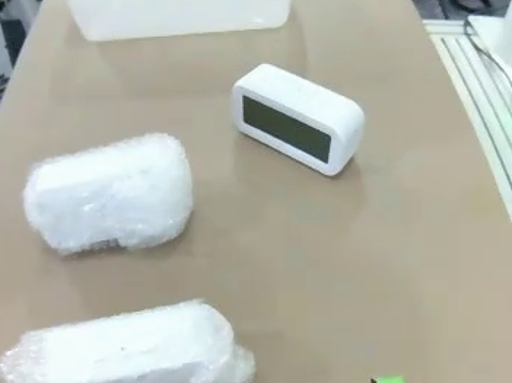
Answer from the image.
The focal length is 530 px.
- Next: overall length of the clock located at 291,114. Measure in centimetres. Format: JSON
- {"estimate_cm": 14.0}
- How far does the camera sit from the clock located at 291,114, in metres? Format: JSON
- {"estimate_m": 0.509}
